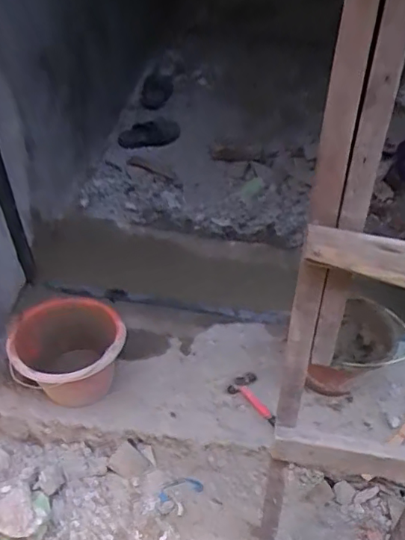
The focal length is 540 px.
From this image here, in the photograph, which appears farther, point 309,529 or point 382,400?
point 382,400

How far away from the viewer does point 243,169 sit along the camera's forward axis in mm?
2459

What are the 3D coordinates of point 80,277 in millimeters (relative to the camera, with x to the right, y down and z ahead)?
(-392, 40, 1826)

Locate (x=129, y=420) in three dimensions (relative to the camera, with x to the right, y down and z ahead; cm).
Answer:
(-20.1, 41.4, 144.4)

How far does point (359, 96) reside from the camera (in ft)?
2.376

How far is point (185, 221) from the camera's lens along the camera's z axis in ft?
6.989

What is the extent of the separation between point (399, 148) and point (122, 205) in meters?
1.294

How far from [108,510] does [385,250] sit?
994 mm

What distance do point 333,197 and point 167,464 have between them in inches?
35.80

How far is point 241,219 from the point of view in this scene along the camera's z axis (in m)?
2.234

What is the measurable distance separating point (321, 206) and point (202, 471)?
33.62 inches

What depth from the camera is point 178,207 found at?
2.242 meters

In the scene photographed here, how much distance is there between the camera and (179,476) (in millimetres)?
1361

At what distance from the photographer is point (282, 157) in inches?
99.48

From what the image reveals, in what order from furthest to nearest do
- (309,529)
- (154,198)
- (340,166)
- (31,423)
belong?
(154,198) → (31,423) → (309,529) → (340,166)

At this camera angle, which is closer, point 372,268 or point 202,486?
point 372,268

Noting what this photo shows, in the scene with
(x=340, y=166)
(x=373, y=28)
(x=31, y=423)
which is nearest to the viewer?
(x=373, y=28)

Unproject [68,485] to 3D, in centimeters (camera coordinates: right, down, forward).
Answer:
(-36.7, 58.5, 140.5)

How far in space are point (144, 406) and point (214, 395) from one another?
217 millimetres

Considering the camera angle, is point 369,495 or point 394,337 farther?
point 394,337

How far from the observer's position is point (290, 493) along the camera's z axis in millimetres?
1340

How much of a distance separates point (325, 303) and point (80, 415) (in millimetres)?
864

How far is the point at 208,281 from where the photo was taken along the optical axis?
1.948 meters
